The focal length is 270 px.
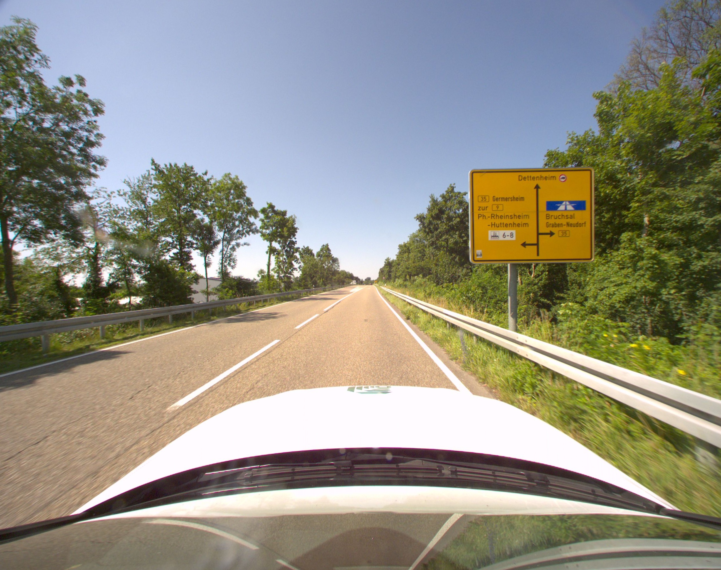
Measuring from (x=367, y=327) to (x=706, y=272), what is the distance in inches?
502

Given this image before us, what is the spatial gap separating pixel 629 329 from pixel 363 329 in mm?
6641

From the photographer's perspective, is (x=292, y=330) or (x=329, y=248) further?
(x=329, y=248)

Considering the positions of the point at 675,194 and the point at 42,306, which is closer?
the point at 675,194

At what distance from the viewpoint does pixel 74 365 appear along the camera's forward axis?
5.32m

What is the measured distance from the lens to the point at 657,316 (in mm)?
8620

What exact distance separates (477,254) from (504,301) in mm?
6730

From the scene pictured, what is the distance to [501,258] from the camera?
728cm

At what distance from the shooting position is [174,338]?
8.04 m

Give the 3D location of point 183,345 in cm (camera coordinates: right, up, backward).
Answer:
(-471, -158, -698)

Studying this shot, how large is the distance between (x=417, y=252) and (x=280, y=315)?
42032mm

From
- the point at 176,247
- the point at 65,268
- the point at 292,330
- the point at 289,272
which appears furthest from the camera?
the point at 289,272

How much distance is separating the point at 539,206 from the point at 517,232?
207cm

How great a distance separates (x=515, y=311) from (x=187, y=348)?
1086 centimetres

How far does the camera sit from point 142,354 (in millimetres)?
6036

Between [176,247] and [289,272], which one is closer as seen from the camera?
[176,247]

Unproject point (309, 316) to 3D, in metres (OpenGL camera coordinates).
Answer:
(-2.56, -1.51, -12.32)

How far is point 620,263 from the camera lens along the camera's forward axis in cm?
977

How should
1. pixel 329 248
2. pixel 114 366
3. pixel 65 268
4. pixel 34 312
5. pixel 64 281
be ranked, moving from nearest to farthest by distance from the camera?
pixel 114 366 → pixel 34 312 → pixel 64 281 → pixel 65 268 → pixel 329 248

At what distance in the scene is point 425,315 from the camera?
10364 mm

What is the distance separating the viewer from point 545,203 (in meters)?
7.21

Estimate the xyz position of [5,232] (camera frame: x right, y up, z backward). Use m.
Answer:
(-15.47, 2.14, -11.59)

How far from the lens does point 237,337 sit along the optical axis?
7.96 m
